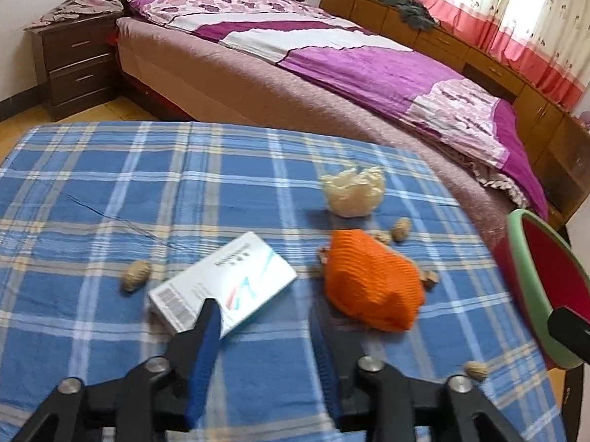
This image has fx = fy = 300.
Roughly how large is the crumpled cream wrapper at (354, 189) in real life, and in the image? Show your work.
Actual size ~ 4.8 cm
Endpoints: (348, 168), (363, 217)
Apparent size = sqrt((363 - 348)**2 + (217 - 168)**2) = 51 px
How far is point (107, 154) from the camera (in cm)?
27.8
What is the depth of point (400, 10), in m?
2.19
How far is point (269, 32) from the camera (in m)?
1.06
